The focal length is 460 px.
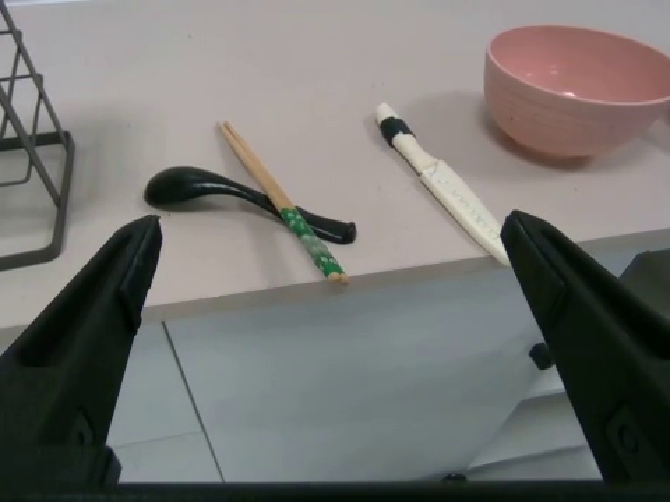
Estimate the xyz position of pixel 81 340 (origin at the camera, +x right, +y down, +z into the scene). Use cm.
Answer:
(-4.7, 1.7, 8.2)

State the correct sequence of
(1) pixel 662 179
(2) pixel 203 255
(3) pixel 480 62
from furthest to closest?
(3) pixel 480 62 > (1) pixel 662 179 > (2) pixel 203 255

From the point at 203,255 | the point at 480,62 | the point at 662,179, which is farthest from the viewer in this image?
the point at 480,62

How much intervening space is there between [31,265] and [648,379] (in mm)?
327

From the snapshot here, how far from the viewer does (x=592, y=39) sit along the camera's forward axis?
0.430 m

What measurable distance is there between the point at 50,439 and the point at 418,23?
0.685m

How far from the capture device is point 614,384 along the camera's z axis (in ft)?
0.292

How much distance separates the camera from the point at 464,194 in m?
0.352

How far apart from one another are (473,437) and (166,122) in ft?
1.836

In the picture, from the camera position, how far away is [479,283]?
359 mm

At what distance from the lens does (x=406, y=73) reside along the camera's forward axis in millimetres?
518

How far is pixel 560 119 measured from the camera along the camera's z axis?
13.79 inches

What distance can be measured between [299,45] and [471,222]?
0.363m

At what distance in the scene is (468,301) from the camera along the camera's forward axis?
37.4 centimetres

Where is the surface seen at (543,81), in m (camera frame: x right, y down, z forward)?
(0.196, -0.160, 0.448)

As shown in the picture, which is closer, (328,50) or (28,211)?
(28,211)

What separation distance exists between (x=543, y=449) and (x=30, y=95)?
95.9cm

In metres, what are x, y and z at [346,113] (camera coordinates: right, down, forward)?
(0.010, -0.133, 0.447)

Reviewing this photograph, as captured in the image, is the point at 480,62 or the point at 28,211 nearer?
the point at 28,211

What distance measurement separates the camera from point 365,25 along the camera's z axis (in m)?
0.624

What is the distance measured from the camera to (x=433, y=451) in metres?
0.647

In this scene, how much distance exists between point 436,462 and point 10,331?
2.019 ft

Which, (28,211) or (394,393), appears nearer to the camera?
(28,211)
